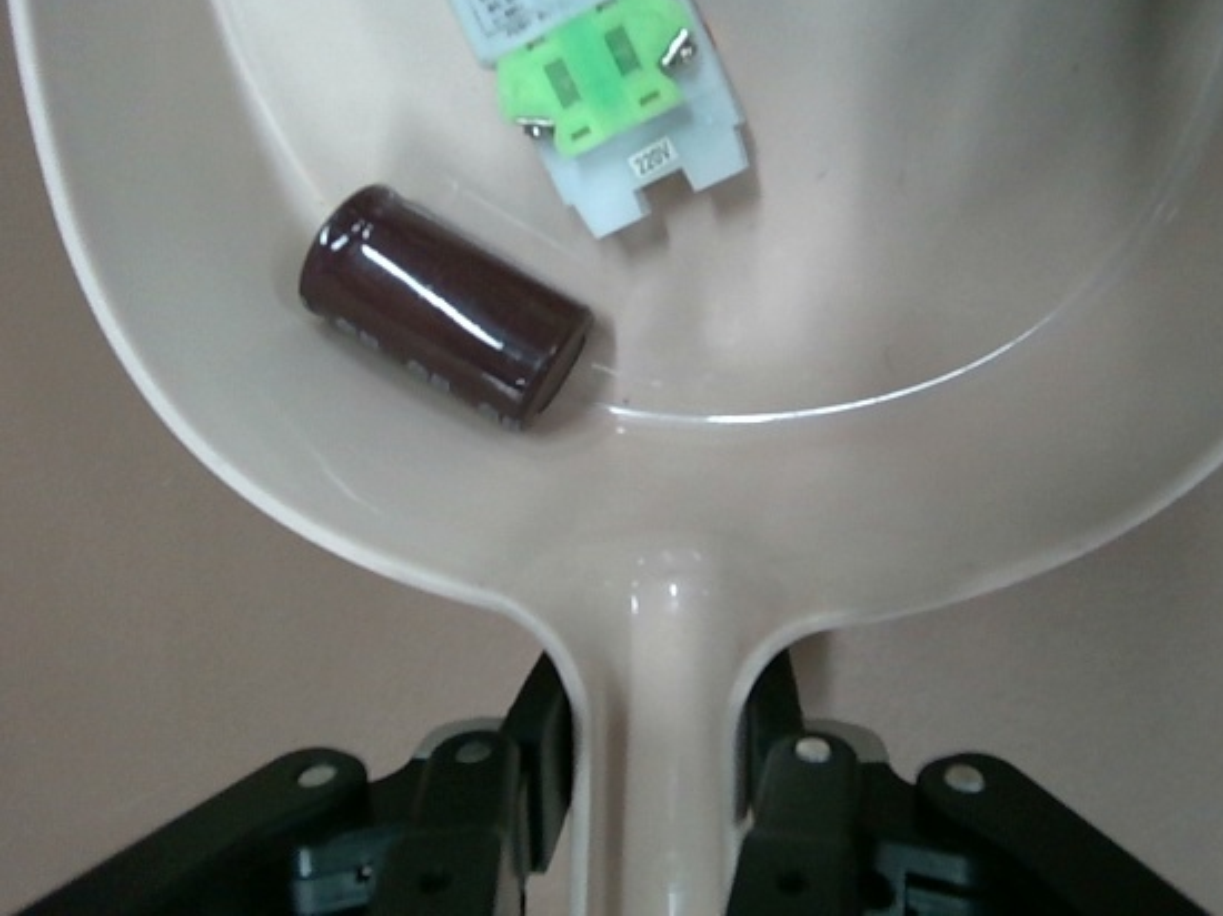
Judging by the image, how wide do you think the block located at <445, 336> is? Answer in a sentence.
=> The real width of the block located at <445, 336> is roughly 1.2 in.
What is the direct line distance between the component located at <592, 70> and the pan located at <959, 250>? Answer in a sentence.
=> From the component located at <592, 70> to the pan located at <959, 250> it is 3.4 in.
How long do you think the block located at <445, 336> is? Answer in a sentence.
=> The object referred to as the block located at <445, 336> is roughly 2.3 in long.
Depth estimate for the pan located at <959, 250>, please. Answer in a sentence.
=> Measured from the camera, the pan located at <959, 250> is 7.4 in away.
